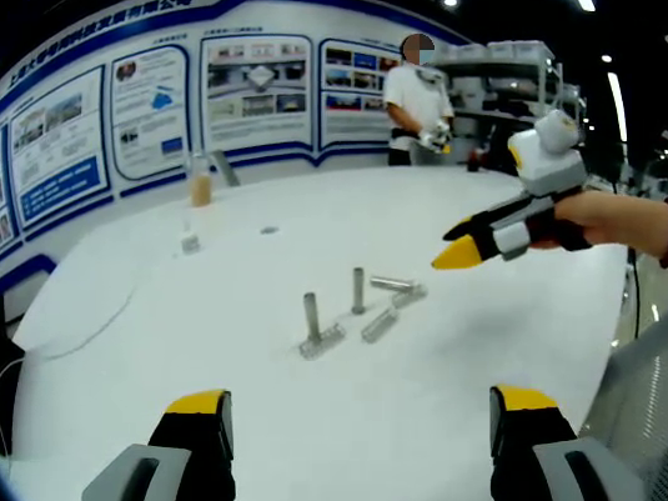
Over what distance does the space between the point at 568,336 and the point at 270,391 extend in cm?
36.1

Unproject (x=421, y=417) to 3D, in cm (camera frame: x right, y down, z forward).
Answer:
(7.0, 13.9, 17.9)

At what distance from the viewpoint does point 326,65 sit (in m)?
1.969

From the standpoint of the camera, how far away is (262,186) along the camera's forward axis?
38.77 inches

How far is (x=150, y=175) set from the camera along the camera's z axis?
1703 mm

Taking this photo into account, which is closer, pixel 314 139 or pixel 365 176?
pixel 365 176

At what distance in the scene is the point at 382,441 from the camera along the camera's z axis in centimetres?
16.4

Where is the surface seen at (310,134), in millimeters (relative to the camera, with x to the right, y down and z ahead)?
(-227, -1045, 2219)

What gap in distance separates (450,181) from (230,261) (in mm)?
961

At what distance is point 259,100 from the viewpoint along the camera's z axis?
187.8 centimetres

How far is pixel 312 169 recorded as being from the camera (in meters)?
2.392

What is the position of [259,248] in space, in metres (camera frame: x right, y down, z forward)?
(-0.142, -0.006, 0.488)

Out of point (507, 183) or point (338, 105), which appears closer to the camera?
point (507, 183)

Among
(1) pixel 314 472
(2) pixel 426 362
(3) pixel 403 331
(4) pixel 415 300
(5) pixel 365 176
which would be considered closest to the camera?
(1) pixel 314 472

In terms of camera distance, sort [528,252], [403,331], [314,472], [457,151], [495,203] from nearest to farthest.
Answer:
[314,472], [403,331], [528,252], [495,203], [457,151]

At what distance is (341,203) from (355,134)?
6.466ft

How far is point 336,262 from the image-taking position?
42.3cm

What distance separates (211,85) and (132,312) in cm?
203.5

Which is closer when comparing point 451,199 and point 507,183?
point 451,199

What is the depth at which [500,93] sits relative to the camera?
275.4cm

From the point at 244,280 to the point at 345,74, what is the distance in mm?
2402

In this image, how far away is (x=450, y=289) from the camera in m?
0.344

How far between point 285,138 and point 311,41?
0.948 meters
